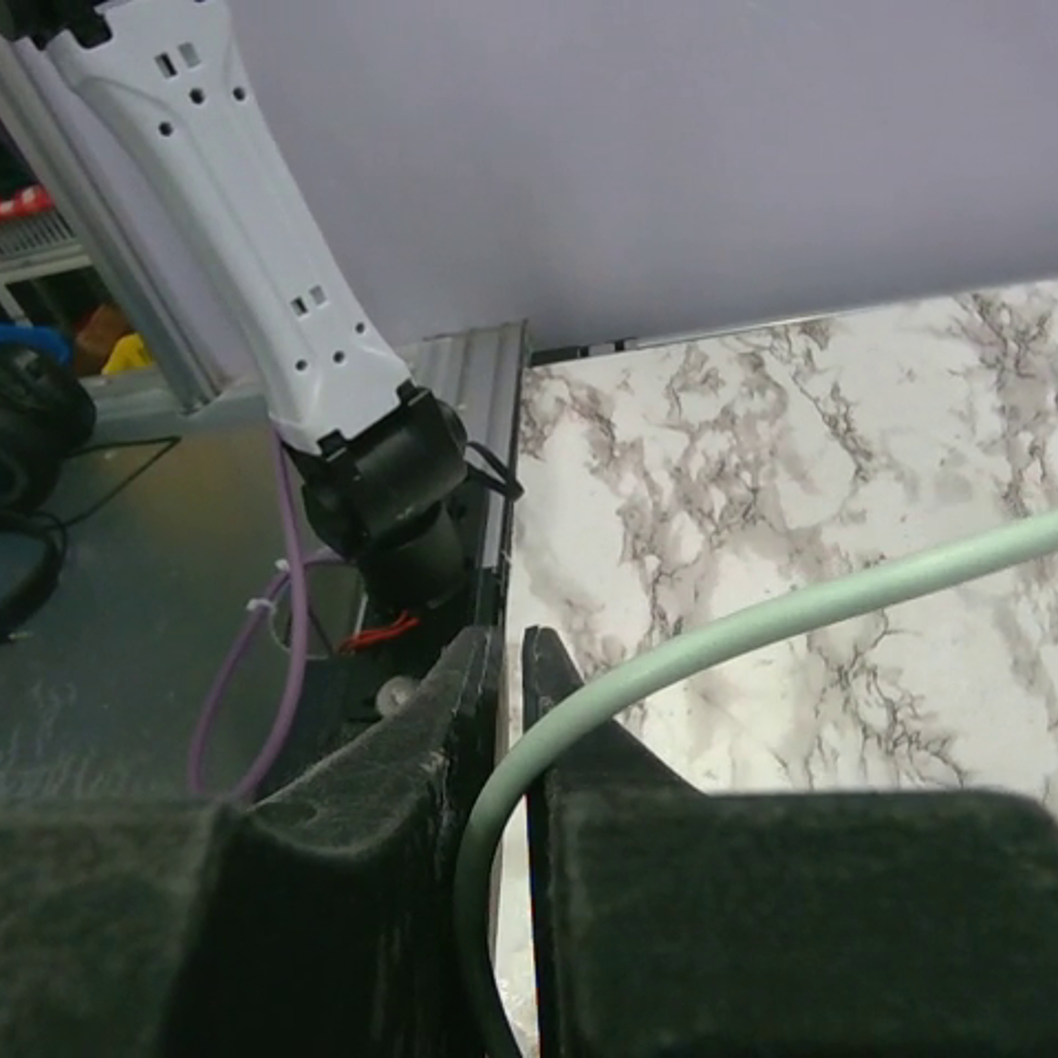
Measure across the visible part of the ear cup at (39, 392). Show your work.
Physical size: about 4.8 cm
Endpoints: (27, 410), (60, 364)
Size in pixels = sqrt((60 - 27)^2 + (410 - 364)^2) = 57 px
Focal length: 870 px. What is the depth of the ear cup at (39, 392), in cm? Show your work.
Distance = focal length * physical size / size in pixels = 870 * 4.8 / 57 = 73.3 cm
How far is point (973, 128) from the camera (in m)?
0.610
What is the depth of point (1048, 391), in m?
0.551
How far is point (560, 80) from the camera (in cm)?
60.1
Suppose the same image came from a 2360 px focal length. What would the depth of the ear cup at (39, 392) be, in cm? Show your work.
Distance = focal length * physical size / size in pixels = 2360 * 4.8 / 57 = 198.7 cm
